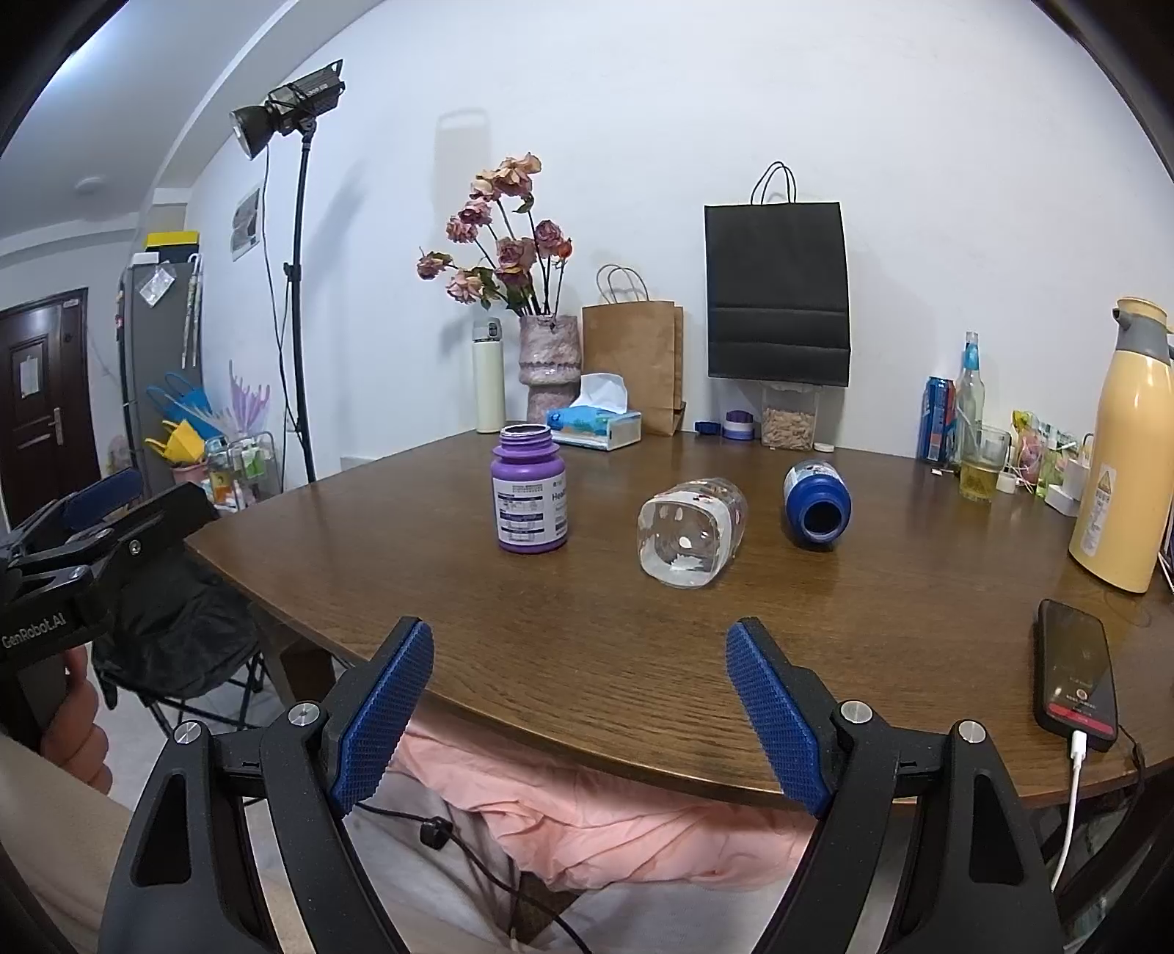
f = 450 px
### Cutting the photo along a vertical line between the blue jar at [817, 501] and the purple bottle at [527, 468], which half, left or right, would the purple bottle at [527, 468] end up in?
Left

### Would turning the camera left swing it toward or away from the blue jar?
Away from

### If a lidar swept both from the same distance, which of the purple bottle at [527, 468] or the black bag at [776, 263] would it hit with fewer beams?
The purple bottle

